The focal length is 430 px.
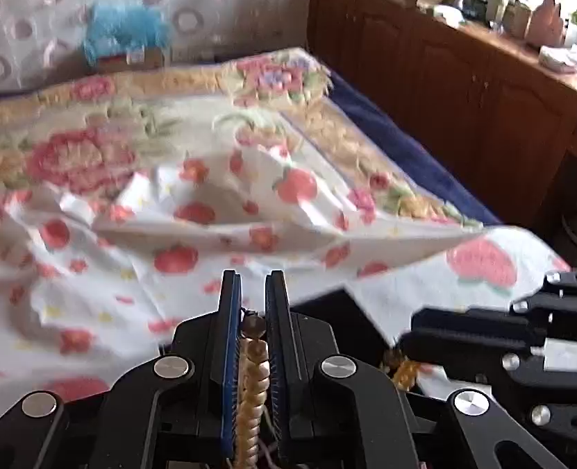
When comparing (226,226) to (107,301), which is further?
(226,226)

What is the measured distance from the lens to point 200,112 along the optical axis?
109.4 centimetres

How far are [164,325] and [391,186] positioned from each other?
1.951 feet

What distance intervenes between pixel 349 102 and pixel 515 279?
0.946m

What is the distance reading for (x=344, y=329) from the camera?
0.915 ft

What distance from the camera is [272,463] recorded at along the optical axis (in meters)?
0.225

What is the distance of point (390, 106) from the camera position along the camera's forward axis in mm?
1761

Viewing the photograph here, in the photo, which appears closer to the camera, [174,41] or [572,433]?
[572,433]

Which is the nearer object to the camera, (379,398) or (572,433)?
(379,398)

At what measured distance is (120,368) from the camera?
0.272m

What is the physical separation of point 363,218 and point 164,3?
1557 mm

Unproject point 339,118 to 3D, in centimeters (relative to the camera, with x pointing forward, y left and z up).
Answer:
(114.5, -14.3, 31.6)

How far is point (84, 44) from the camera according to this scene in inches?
63.00

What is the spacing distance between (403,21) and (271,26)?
2.417 ft

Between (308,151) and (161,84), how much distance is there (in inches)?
19.67

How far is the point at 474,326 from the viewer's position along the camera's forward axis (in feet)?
0.545

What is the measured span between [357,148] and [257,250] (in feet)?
1.532

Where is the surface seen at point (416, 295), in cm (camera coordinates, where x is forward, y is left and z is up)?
(35.6, -11.1, -5.4)

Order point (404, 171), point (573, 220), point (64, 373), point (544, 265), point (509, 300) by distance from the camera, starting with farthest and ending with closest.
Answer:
point (573, 220), point (404, 171), point (544, 265), point (509, 300), point (64, 373)

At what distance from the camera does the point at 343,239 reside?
2.134 ft

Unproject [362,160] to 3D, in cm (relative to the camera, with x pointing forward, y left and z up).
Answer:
(100.8, -18.0, 17.5)

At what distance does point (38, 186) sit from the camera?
766 mm

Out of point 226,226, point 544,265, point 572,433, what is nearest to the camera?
point 572,433
